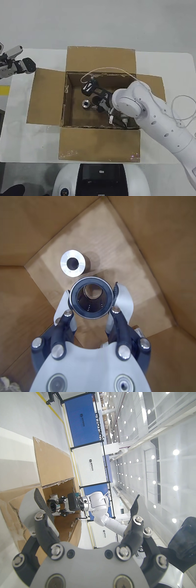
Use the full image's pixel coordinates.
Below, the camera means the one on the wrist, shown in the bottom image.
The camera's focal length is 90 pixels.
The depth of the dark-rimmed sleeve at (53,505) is 0.38 metres.
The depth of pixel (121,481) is 7.85 metres.
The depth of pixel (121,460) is 7.55 metres.
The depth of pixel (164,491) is 4.68 metres.
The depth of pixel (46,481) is 0.22 metres.
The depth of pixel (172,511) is 4.39 metres.
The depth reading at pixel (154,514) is 5.50 metres.
